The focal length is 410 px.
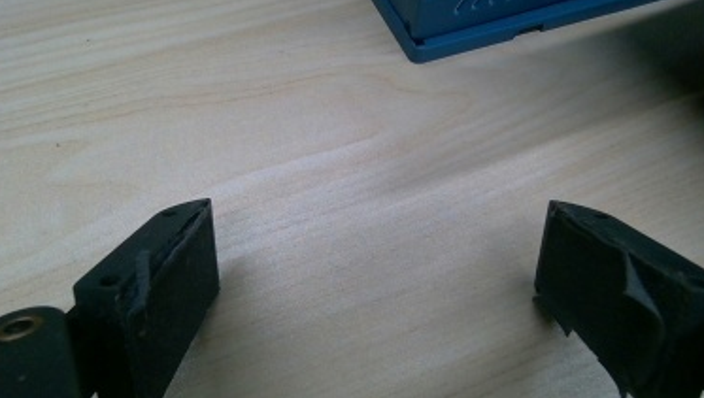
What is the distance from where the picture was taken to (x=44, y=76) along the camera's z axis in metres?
0.134

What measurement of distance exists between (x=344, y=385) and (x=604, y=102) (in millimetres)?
115

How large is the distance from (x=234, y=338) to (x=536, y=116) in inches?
4.22

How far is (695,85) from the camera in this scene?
5.27 inches

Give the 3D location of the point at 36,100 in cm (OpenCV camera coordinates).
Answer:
(-10.1, -3.2, 12.9)

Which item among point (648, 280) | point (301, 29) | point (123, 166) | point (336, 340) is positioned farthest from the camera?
point (301, 29)

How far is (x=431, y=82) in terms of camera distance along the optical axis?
134 mm

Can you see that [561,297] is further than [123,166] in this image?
No

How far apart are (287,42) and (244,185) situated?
59mm

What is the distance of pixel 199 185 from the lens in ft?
0.373

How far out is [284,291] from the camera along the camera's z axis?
0.326 ft

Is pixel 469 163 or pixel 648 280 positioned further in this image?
pixel 469 163

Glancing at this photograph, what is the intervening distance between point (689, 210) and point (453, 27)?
0.283 ft

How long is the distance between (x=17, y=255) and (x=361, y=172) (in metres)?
0.093

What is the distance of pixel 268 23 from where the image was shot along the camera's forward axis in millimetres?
147

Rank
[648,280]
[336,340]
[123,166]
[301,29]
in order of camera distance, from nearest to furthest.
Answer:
[648,280]
[336,340]
[123,166]
[301,29]

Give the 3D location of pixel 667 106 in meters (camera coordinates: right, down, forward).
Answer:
(0.098, -0.029, 0.130)

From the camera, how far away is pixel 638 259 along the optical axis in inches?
2.57

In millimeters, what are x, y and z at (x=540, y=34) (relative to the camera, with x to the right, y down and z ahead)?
(66, -58, 145)

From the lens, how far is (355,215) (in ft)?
0.360

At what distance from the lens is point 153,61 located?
0.138m

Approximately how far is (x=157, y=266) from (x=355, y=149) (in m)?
0.068

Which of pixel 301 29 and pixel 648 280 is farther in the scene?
pixel 301 29
